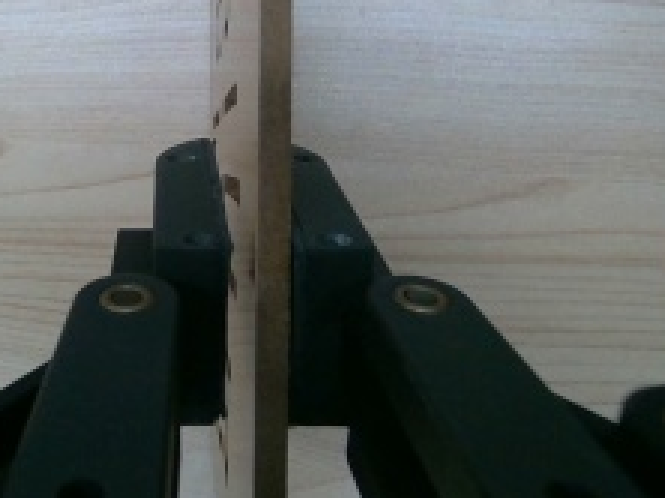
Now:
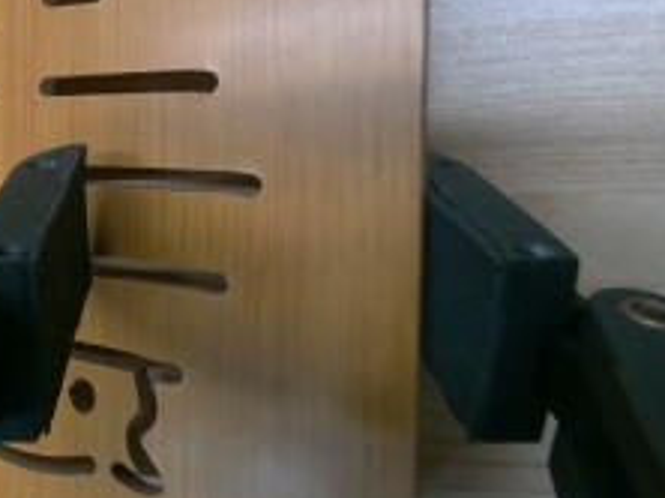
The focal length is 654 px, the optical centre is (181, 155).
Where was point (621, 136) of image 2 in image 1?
[607, 152]
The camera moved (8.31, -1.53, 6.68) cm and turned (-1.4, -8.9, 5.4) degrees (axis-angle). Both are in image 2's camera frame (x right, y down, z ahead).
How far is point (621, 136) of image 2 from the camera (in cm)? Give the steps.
Match in image 1: (607, 152)
Lens distortion: small
Corrected for the turn = (607, 152) rotated by (1.4, 8.9, -5.4) degrees = (767, 84)
Shift in x = 767 − 621 = 146 px
Pixels from centre = 767 − 181 = 586 px
Depth = (focal length × move right − pixels from centre × move ahead) ÷ shift = (654 × 8.31 − 586 × 6.68) ÷ 146 = (5434.74 − 3914.48) ÷ 146 = 1520.26 ÷ 146 = 10.4 cm
